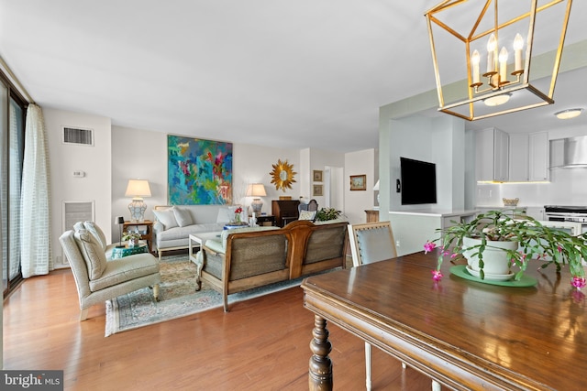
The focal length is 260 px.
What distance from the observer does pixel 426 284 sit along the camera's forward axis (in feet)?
3.94

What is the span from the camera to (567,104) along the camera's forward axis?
3732 millimetres

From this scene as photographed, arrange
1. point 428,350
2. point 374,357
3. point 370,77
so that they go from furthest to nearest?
point 370,77
point 374,357
point 428,350

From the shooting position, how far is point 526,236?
3.75ft

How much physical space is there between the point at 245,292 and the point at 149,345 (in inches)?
49.5

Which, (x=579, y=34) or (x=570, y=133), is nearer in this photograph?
(x=579, y=34)

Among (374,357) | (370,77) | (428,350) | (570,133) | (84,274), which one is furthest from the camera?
(570,133)

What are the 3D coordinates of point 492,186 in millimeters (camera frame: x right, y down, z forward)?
(4499, -207, 5914)

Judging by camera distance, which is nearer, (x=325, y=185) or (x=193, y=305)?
(x=193, y=305)

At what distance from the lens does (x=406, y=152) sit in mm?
4160

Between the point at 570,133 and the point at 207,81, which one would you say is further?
the point at 570,133

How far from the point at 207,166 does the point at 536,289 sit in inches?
232

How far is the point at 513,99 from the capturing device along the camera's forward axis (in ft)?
11.3

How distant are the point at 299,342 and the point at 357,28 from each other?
2.57 meters

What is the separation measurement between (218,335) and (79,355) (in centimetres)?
99

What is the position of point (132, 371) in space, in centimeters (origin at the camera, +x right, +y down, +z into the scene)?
(-108, 118, 176)

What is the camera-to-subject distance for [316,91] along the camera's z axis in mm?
3400

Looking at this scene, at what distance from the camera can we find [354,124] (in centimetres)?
507

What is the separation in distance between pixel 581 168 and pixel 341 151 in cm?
510

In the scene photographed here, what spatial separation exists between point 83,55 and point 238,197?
4.37 m

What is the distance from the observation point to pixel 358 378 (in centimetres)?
168

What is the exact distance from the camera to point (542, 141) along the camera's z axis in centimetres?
522

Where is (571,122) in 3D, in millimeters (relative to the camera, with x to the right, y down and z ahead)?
(4938, -1302, 4652)
